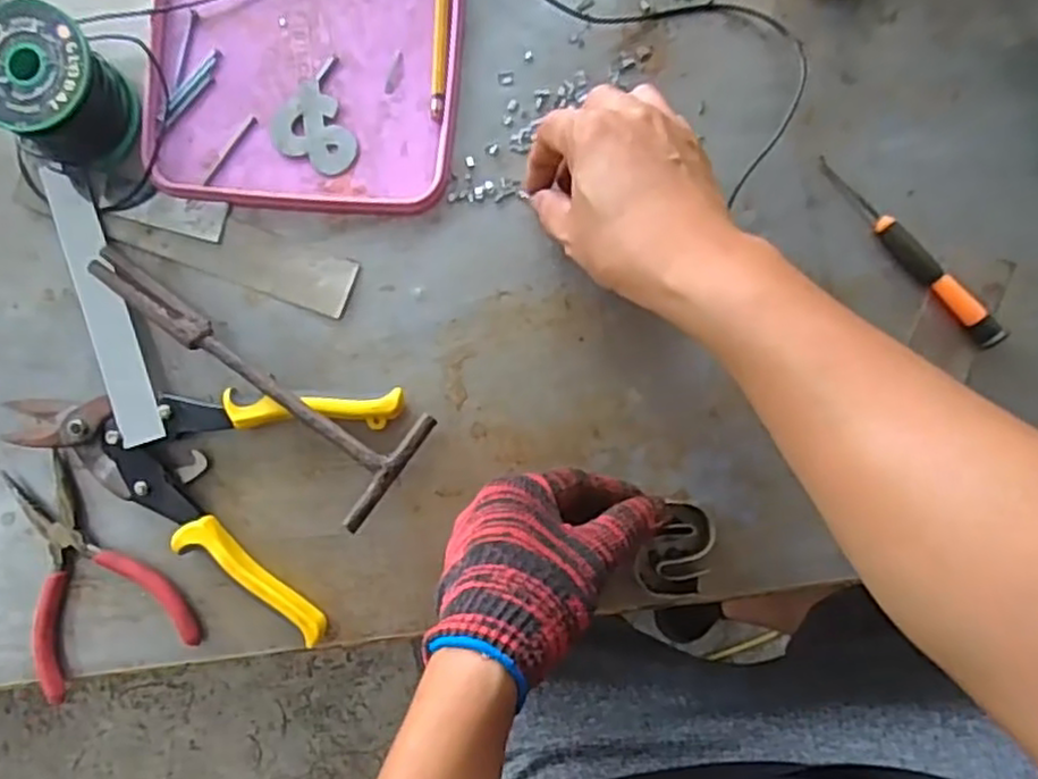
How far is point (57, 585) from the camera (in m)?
0.482
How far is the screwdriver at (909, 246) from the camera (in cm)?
45.5
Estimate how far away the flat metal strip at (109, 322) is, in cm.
47.4
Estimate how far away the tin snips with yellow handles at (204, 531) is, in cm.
47.3
